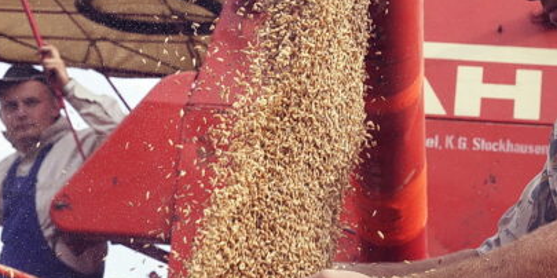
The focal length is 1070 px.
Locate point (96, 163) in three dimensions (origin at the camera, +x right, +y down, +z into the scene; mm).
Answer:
(-530, 70, 3152)

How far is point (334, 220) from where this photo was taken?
235cm

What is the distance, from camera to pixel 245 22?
2894 millimetres

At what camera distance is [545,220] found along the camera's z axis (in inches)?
84.2

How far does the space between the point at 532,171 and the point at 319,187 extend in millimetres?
1700

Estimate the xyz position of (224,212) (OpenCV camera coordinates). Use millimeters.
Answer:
(-92, 127, 1854)

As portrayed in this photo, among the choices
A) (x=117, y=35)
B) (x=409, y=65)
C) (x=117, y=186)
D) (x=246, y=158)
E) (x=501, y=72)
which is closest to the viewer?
(x=246, y=158)

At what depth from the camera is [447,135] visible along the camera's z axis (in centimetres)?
374

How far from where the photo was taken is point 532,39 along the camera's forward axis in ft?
12.5

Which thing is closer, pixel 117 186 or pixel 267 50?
pixel 267 50

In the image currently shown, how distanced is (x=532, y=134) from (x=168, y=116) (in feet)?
4.35

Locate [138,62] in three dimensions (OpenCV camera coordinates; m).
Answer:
(-0.70, -0.38, 5.35)

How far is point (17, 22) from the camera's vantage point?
17.0 ft

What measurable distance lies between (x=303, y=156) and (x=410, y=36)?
59 centimetres

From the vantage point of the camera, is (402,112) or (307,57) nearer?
(307,57)

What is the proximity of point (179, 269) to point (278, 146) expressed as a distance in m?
0.47

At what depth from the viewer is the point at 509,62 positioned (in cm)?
382

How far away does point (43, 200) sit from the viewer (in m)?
4.47

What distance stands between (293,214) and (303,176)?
0.30 feet

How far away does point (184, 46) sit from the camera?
529cm

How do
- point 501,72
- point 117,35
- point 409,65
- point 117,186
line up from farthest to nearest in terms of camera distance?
point 117,35
point 501,72
point 117,186
point 409,65

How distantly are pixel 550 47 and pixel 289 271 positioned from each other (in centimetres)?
218
